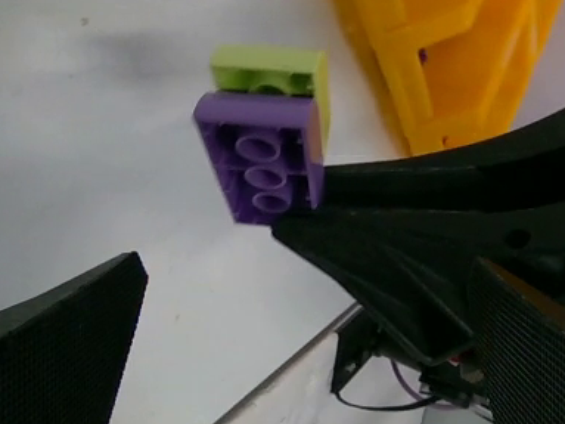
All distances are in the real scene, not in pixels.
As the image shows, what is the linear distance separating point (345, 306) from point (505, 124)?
10.04 inches

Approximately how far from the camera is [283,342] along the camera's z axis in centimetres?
47.5

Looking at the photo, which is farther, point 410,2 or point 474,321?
point 410,2

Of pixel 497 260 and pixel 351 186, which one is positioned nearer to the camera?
pixel 497 260

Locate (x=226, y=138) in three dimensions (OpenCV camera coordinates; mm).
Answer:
(-16, -22, 171)

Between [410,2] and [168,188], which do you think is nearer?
[168,188]

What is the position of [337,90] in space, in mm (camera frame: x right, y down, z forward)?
(41, -90, 426)

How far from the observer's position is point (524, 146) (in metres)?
0.185

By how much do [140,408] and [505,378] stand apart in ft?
0.895

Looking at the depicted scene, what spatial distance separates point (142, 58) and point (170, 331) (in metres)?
0.161

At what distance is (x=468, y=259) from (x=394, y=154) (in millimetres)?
390

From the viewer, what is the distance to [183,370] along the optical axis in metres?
0.368

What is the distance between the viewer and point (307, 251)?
0.202m

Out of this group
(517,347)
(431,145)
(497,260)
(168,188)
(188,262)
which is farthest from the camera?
(431,145)

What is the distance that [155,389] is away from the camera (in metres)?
0.352

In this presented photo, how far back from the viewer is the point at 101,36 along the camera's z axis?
9.65 inches

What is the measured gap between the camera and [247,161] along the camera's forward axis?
0.176 meters

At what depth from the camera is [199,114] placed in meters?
0.159

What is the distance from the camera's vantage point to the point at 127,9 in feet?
0.824

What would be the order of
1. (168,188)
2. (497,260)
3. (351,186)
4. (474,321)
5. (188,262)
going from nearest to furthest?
1. (474,321)
2. (497,260)
3. (351,186)
4. (168,188)
5. (188,262)

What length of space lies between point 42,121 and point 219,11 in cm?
11.2

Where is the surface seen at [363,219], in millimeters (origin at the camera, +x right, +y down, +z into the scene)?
(27, 2, 190)

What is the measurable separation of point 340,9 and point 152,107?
17.9cm
